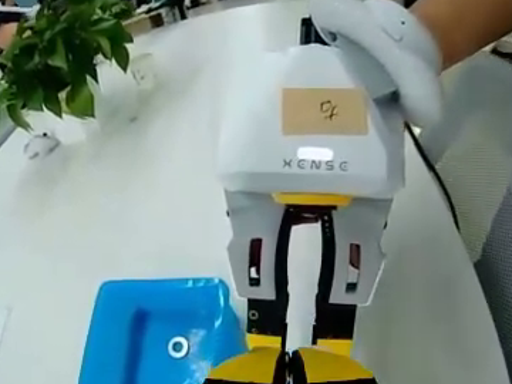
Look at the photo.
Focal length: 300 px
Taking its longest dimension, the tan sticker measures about 25 millimetres.
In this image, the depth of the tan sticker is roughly 86 millimetres.
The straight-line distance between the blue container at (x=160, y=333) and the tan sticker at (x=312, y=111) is 243 millimetres.
